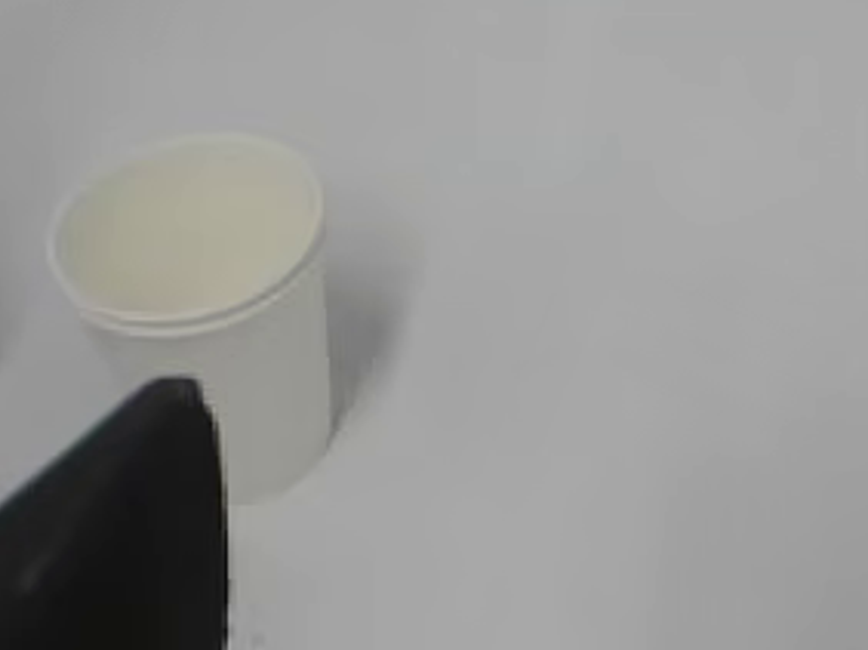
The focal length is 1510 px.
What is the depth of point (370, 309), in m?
0.507
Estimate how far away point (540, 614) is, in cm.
41.5
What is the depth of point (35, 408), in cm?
47.7
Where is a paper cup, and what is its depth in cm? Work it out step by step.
Position in the image: (186, 254)
Edge pixels: (141, 154), (322, 447)
Size in pixels = sqrt((322 - 141)^2 + (447 - 154)^2) = 344 px
Actual size: about 10.1 cm
Depth = focal length * actual size / size in pixels = 1510 * 10.1 / 344 = 44.3 cm
